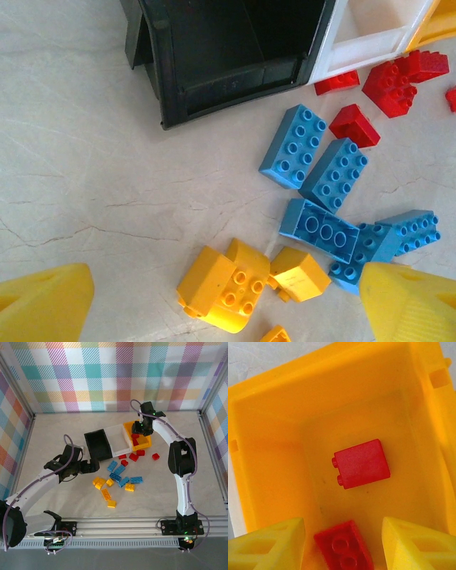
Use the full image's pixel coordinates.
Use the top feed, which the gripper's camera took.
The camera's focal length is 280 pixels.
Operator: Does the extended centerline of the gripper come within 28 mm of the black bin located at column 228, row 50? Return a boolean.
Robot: False
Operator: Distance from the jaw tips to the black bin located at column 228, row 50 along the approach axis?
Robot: Approx. 7.0 in.
